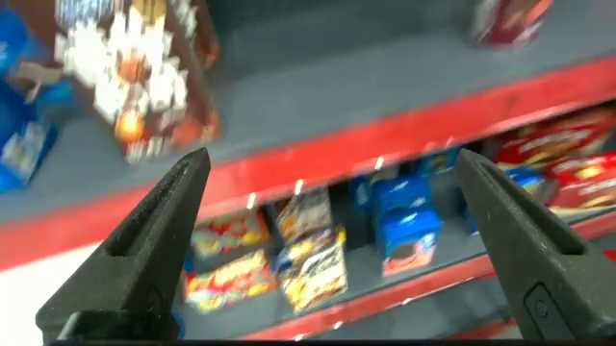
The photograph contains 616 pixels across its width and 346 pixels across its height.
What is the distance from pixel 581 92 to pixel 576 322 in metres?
0.33

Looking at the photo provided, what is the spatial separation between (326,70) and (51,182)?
0.28m

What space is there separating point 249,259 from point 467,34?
45.0cm

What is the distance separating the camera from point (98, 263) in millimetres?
75

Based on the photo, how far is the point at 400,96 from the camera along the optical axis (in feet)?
0.94

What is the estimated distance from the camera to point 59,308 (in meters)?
0.07

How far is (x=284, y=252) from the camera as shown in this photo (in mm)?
460

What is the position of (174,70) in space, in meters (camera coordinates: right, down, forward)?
(-0.097, -0.077, 0.227)

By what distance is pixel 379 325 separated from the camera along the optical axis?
2.661 feet

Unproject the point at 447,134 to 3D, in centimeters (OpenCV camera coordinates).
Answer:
(12.7, -3.9, 28.8)

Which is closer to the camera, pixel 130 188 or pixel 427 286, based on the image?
pixel 130 188

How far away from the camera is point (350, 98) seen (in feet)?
0.96

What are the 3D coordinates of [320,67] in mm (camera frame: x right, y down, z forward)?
(12, -118, 340)

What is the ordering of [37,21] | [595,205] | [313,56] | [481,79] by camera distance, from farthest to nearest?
[595,205]
[313,56]
[481,79]
[37,21]

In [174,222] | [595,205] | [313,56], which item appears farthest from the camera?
[595,205]

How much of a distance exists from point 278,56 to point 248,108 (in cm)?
10.5

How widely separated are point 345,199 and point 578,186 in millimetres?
415

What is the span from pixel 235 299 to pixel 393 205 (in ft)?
1.07

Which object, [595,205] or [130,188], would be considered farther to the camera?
[595,205]

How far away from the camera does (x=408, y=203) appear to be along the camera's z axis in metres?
0.55

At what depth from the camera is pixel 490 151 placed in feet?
2.07

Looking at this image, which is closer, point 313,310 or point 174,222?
point 174,222

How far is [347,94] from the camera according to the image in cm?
30.0
